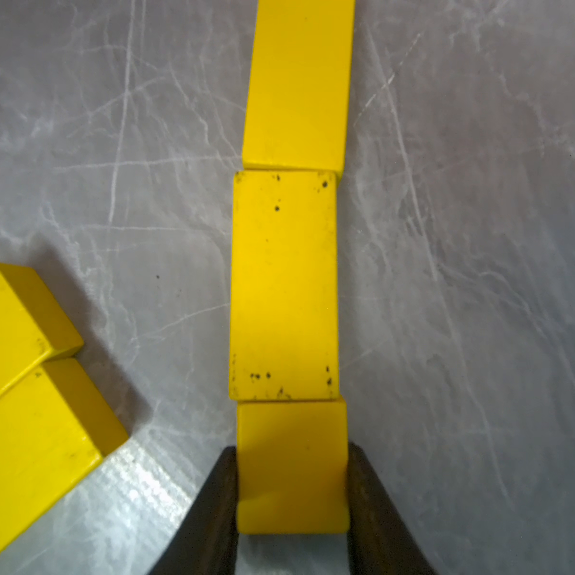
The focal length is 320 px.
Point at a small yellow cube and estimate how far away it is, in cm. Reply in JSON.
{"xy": [291, 428], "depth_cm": 8.8}
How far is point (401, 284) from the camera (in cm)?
10.6
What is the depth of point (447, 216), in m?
0.109
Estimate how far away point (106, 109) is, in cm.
11.3
